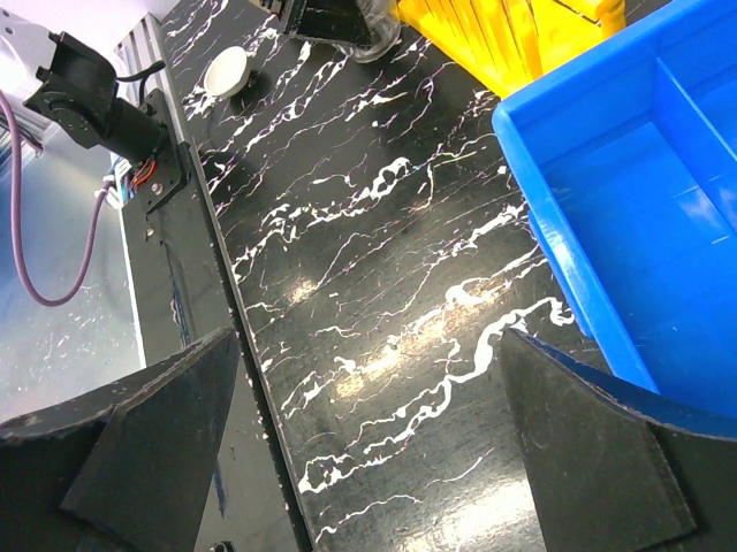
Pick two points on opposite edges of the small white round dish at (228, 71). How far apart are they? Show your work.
True size ~ 6.4 cm
Opposite edges: (208, 93), (246, 55)
Size in pixels = sqrt((246 - 208)**2 + (93 - 55)**2) = 54 px
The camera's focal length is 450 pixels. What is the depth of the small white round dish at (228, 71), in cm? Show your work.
Depth = focal length * true size / size in pixels = 450 * 6.4 / 54 = 53.3 cm
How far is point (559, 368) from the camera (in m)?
0.105
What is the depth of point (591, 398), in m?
0.088
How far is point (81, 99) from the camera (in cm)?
46.6
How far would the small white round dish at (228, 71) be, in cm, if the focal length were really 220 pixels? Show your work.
Depth = focal length * true size / size in pixels = 220 * 6.4 / 54 = 26.1 cm
